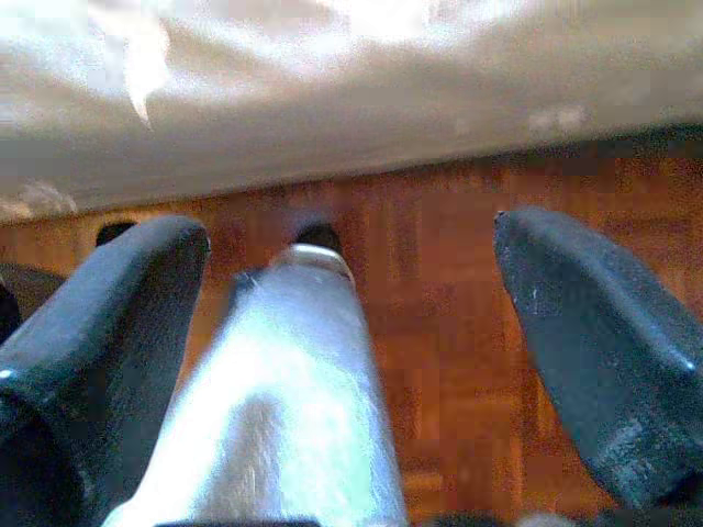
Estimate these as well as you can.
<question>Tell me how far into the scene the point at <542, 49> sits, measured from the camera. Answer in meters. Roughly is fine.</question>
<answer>0.21 m.</answer>
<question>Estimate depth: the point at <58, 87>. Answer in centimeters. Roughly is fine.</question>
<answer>21 cm.</answer>
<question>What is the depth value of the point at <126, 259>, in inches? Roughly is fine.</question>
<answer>3 in.</answer>
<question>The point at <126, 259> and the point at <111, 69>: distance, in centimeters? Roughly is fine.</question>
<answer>18 cm.</answer>
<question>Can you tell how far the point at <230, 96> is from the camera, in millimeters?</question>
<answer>217 mm.</answer>
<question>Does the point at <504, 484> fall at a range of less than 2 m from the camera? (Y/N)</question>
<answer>Y.</answer>
